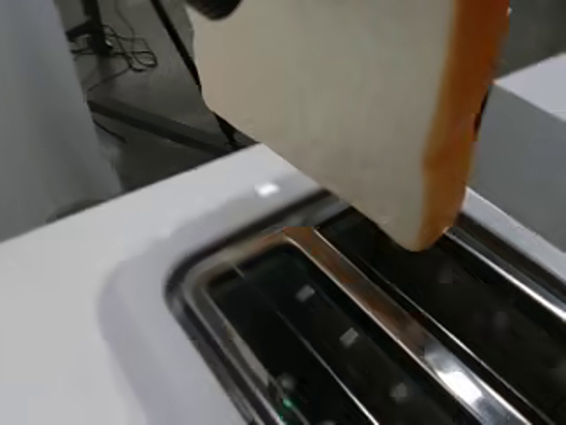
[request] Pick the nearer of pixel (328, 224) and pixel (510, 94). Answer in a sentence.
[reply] Looking at pixel (328, 224) and pixel (510, 94), what sits nearer the lens is pixel (328, 224).
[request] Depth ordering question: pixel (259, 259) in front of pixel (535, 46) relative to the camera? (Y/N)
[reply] Y
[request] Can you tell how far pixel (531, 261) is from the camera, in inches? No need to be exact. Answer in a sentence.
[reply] From where the picture was taken, pixel (531, 261) is about 8 inches away.
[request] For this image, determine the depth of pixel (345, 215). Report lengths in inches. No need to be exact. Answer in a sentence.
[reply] From the look of it, pixel (345, 215) is 8 inches from the camera.
